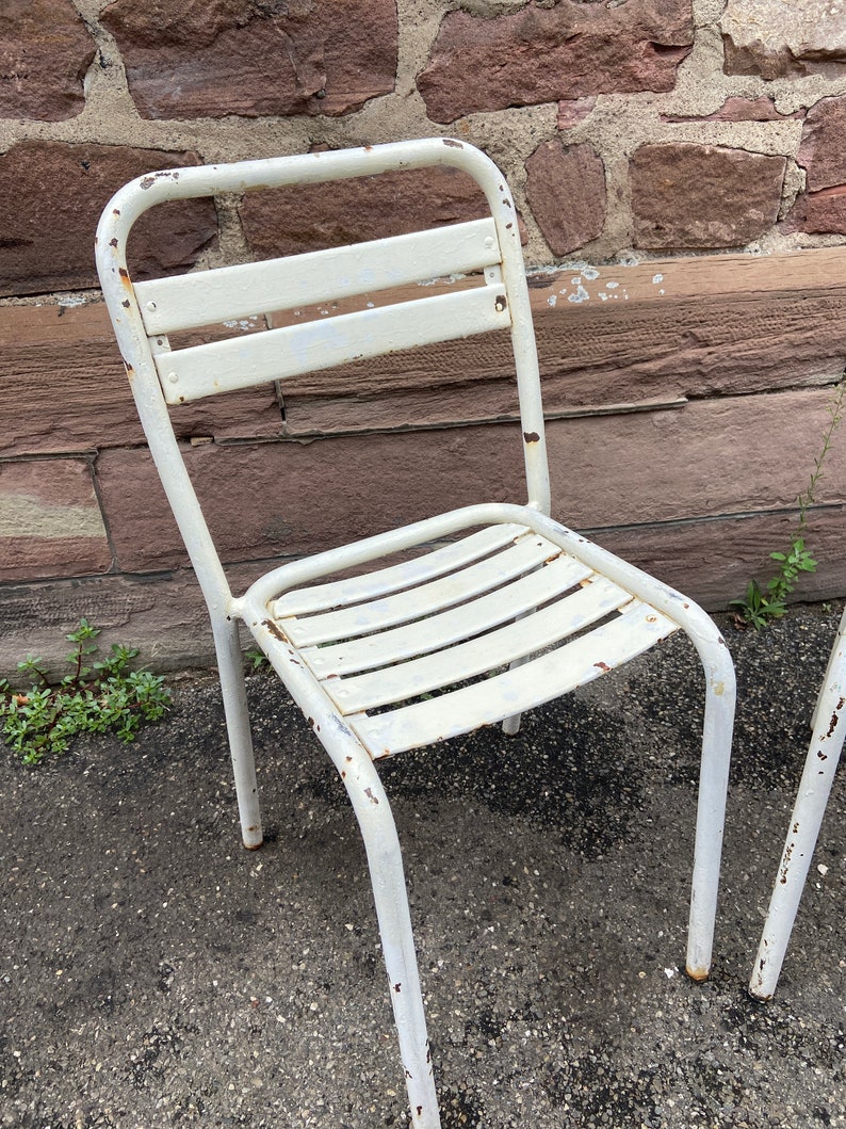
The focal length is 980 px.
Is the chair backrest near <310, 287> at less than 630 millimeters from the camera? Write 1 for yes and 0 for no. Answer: 0
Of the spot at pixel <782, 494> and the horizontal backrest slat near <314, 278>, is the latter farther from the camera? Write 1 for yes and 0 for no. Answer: 0
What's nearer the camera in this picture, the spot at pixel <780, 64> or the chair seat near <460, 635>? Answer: The chair seat near <460, 635>.
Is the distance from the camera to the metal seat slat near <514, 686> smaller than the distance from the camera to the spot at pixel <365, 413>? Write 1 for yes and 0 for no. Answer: 1
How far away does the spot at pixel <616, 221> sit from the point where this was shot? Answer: 119.2 centimeters.
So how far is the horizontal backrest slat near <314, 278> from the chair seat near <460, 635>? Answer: 37.4 centimeters.
